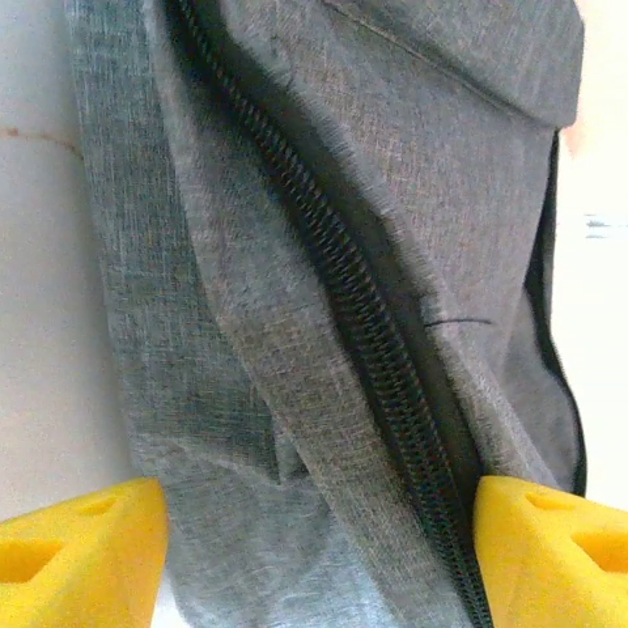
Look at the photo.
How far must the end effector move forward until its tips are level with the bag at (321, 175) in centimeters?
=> It's 2.4 cm.
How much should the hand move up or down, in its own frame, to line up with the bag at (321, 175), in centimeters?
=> Move 5.4 cm up.
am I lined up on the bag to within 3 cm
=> no
